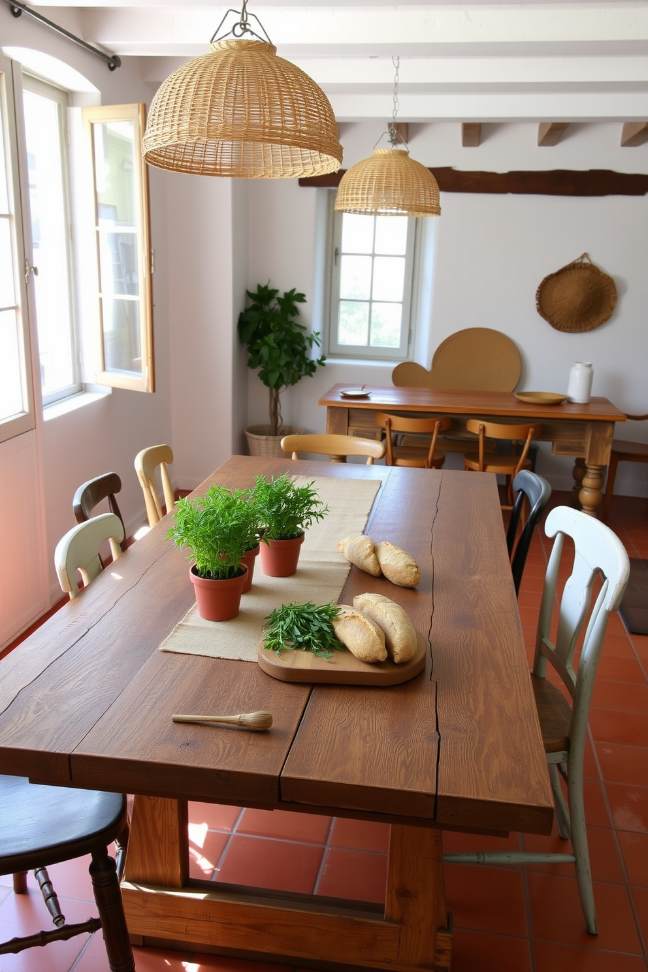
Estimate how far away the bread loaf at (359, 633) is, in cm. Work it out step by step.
Edge pixels: (338, 605), (386, 657)
Physical size ≈ 14.4 cm
Size in the image = √((386 − 338)² + (657 − 605)²) = 71 px
Focal length ≈ 800 px
Depth = focal length × physical size / size in the image = 800 × 14.4 / 71 = 162.3 cm
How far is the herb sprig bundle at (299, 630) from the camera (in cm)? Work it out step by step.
Edge pixels: (263, 643), (343, 643)
Physical size ≈ 16.9 cm
Size in the image = 343 − 263 = 80 px
Depth = focal length × physical size / size in the image = 800 × 16.9 / 80 = 169.0 cm
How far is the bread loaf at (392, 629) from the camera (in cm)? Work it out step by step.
Edge pixels: (362, 593), (410, 659)
Physical size ≈ 16.9 cm
Size in the image = √((410 − 362)² + (659 − 593)²) = 82 px
Depth = focal length × physical size / size in the image = 800 × 16.9 / 82 = 164.9 cm
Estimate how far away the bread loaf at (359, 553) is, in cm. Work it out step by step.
Edge pixels: (337, 543), (381, 574)
Physical size ≈ 14.5 cm
Size in the image = √((381 − 337)² + (574 − 543)²) = 54 px
Depth = focal length × physical size / size in the image = 800 × 14.5 / 54 = 214.8 cm
